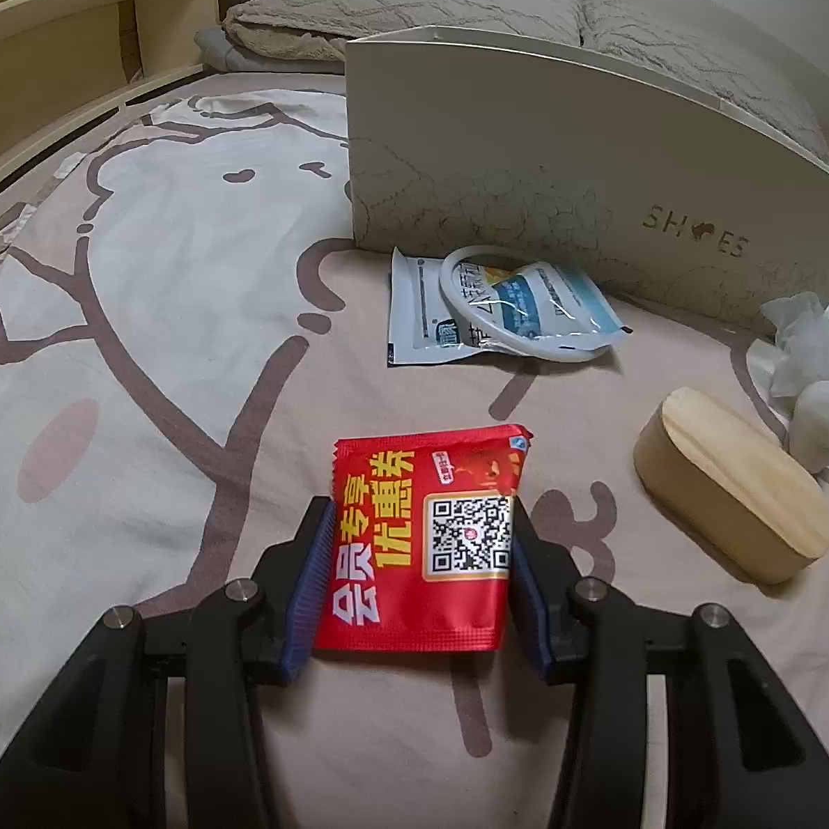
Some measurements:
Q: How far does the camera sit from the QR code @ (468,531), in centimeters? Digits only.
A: 10
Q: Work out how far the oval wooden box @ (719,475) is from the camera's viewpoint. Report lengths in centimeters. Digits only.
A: 11
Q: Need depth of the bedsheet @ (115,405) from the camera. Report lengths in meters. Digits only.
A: 0.14
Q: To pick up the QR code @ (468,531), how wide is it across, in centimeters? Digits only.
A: 2
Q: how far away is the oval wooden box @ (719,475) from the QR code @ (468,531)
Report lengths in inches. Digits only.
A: 3
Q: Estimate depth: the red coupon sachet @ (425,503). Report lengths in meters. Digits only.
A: 0.11
